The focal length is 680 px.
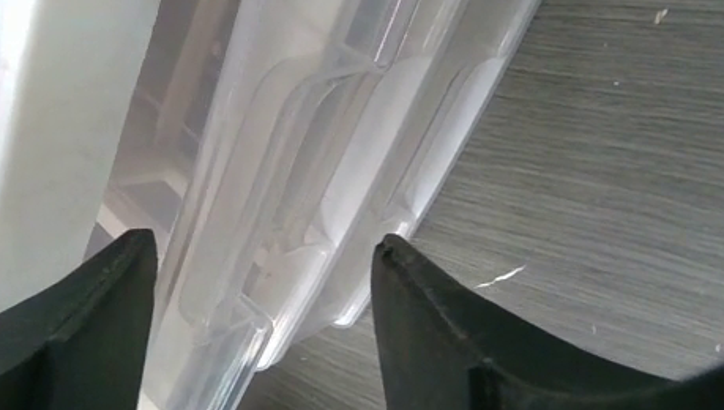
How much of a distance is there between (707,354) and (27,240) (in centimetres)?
24.4

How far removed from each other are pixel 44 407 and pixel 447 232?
10.37 inches

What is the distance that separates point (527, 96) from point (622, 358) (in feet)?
0.37

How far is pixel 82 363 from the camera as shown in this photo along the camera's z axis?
85mm

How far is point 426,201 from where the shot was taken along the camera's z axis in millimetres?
319

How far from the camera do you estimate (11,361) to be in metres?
0.07

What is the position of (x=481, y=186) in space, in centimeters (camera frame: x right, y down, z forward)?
(5.2, -0.8, 31.0)

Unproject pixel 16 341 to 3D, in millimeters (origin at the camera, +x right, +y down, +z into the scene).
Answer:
(-44, 17, 82)

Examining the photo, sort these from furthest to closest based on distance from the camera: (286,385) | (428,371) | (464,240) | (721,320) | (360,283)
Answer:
(286,385) → (360,283) → (464,240) → (721,320) → (428,371)

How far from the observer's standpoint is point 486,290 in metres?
0.32

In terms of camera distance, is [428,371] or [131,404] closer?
[428,371]

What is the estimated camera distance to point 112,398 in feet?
0.33

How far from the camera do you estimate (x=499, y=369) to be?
79 mm

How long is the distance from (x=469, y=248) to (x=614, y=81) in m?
0.09

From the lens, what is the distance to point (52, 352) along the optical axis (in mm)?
79

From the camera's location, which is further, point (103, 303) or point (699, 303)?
point (699, 303)

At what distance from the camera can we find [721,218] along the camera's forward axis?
26.3 cm
